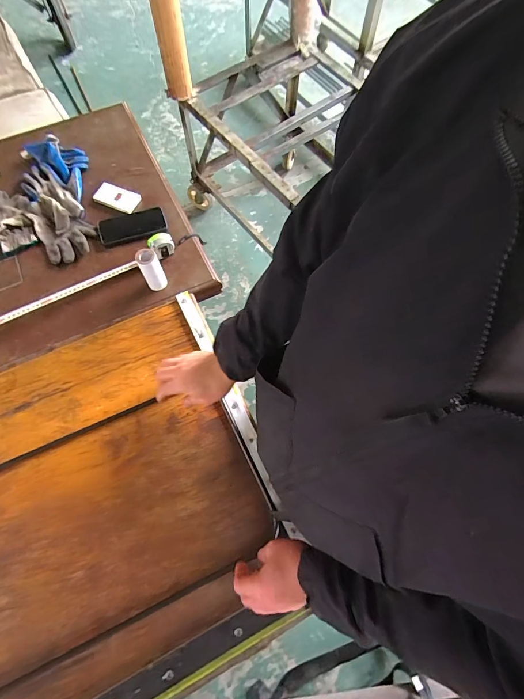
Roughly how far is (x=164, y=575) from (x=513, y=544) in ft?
1.888

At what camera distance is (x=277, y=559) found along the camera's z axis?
19.76 inches

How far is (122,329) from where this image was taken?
0.747 metres

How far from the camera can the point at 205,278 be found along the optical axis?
31.50 inches

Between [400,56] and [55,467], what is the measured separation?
764mm

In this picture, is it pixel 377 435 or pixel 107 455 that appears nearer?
pixel 377 435

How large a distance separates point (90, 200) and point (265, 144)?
0.658 metres

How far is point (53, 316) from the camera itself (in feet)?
2.455

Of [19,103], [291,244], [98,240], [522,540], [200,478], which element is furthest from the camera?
[19,103]

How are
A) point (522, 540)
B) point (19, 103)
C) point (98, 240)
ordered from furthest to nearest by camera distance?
point (19, 103) → point (98, 240) → point (522, 540)

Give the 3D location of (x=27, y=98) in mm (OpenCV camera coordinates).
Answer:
(-1030, -1103, 1520)

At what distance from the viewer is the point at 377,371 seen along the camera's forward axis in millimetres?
248

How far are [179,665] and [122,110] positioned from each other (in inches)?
49.83

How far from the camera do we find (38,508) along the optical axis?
62.8cm

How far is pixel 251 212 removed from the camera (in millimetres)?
1805

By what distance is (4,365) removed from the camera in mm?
725

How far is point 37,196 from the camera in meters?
0.852

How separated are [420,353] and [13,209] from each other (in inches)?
39.49

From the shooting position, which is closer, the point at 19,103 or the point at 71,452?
the point at 71,452

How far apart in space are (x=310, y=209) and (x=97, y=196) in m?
0.691

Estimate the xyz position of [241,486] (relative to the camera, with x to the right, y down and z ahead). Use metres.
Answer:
(-0.038, 0.255, 0.644)

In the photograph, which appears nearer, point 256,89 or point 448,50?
point 448,50

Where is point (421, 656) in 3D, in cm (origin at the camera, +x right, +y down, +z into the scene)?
(15.9, 30.6, 34.4)
